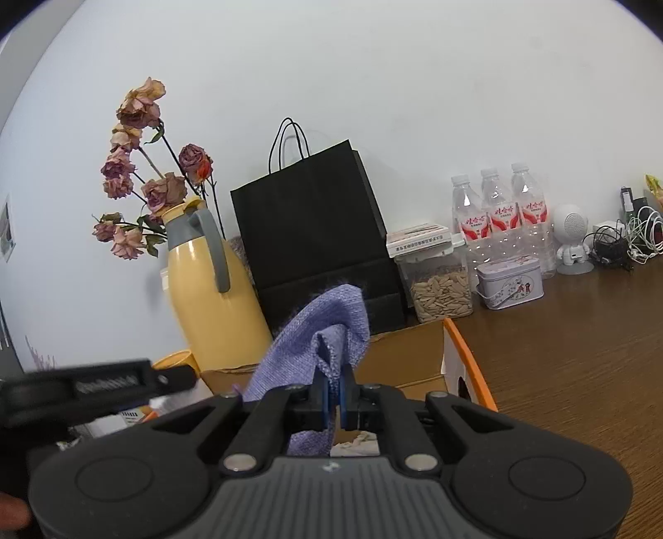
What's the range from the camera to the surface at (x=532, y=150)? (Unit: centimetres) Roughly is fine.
47
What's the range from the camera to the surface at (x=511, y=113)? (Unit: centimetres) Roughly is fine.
46
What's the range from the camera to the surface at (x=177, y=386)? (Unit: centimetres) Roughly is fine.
15
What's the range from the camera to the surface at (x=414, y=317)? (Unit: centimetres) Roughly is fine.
53
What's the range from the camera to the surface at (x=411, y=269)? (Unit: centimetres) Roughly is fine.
48
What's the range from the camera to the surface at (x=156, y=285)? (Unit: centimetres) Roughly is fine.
78
